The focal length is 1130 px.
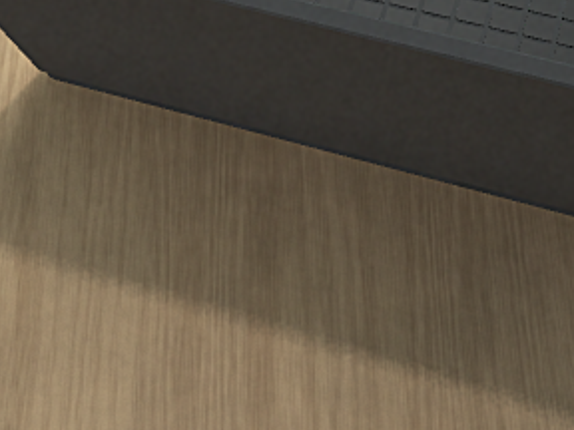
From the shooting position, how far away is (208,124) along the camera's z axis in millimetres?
637

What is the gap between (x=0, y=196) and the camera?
599 millimetres

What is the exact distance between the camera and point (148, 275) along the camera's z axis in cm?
58.1

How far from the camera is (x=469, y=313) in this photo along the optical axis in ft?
1.931
